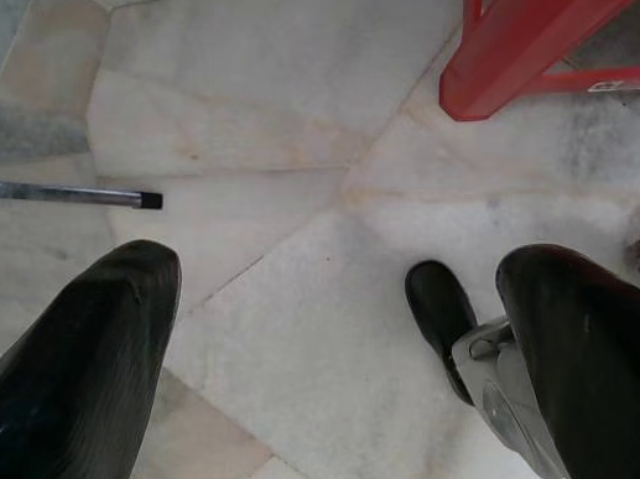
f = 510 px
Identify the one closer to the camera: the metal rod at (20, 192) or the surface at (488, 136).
the metal rod at (20, 192)
